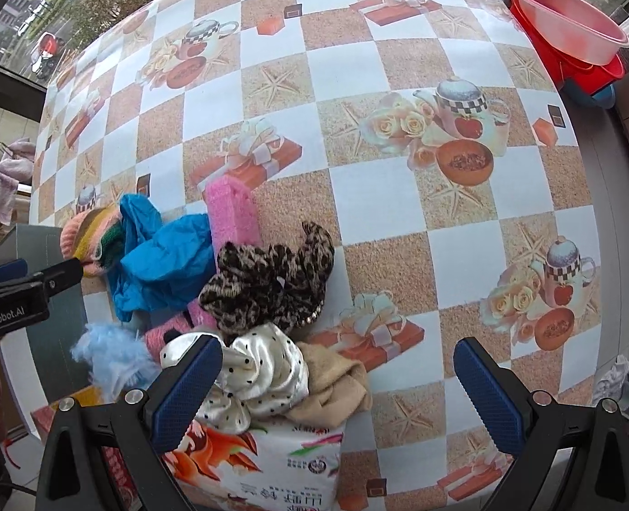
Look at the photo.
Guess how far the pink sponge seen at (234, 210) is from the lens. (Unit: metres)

0.180

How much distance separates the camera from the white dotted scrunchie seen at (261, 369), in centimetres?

13.8

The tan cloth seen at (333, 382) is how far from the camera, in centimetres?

17.0

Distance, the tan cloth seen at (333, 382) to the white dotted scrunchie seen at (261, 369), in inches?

2.2

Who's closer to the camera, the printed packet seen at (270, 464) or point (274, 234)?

printed packet seen at (270, 464)

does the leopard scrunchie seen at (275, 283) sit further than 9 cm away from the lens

Yes.

